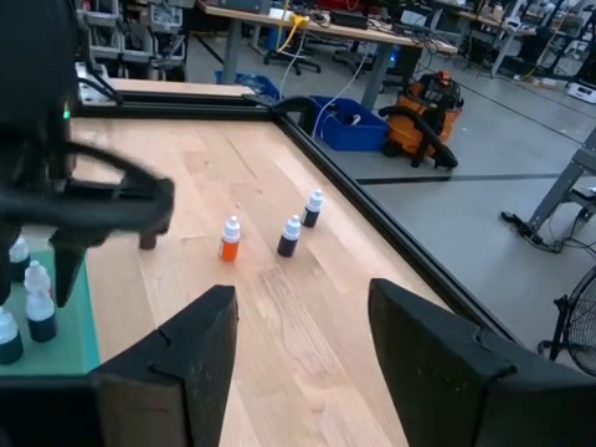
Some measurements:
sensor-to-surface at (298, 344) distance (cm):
34.9
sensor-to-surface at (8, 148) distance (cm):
17.4
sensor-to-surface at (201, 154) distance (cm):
58.1
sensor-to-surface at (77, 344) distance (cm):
29.3
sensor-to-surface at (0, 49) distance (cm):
13.1
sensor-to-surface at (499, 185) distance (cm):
300.6
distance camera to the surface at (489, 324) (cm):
40.6
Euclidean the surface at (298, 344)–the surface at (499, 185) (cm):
304.9
